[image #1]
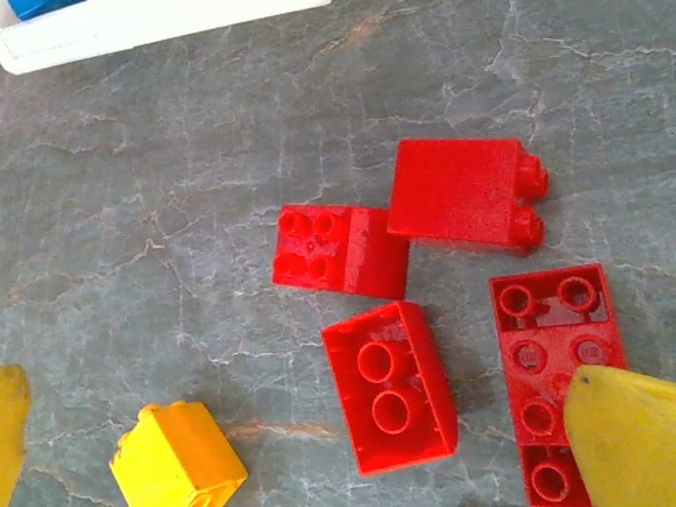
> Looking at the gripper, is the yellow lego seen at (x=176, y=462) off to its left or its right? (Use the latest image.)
left
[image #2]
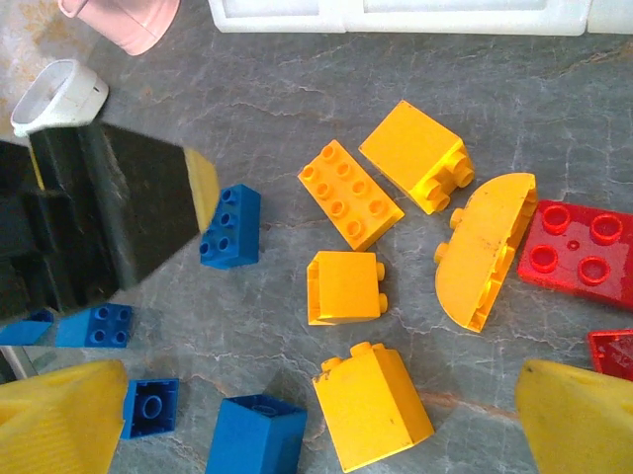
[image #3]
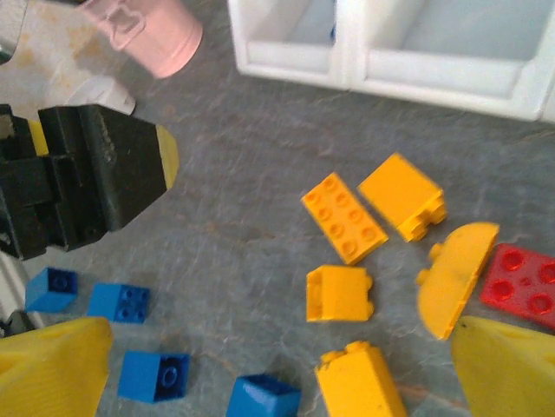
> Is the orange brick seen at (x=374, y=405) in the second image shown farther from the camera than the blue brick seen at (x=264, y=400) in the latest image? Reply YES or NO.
NO
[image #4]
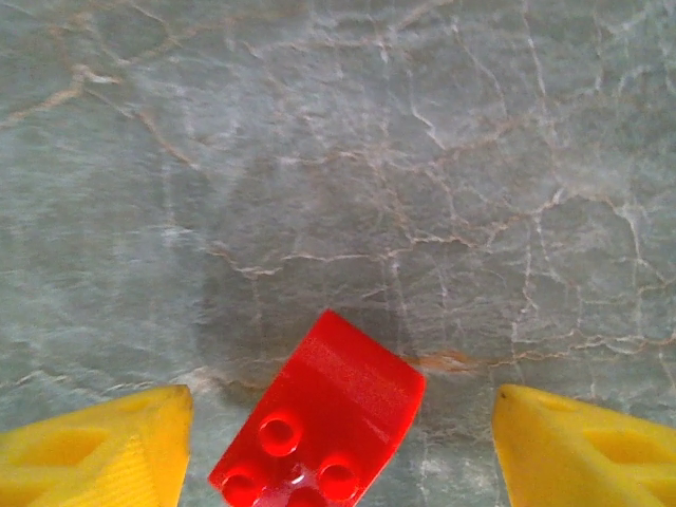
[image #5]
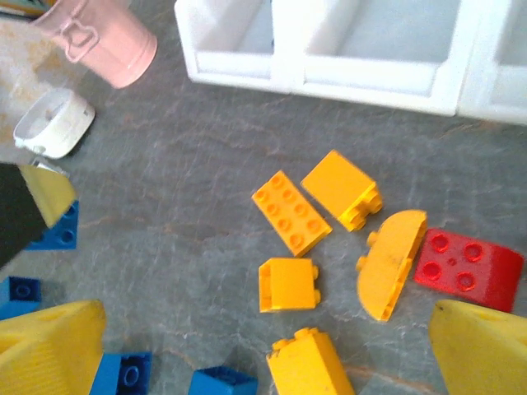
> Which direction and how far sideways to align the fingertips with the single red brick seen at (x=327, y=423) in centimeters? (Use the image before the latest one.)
left by 0.4
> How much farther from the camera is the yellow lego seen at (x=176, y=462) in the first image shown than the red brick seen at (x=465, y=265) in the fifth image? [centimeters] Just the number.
2.9
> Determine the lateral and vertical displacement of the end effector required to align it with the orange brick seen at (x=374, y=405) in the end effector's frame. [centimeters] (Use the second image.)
right by 2.1 / down by 5.5
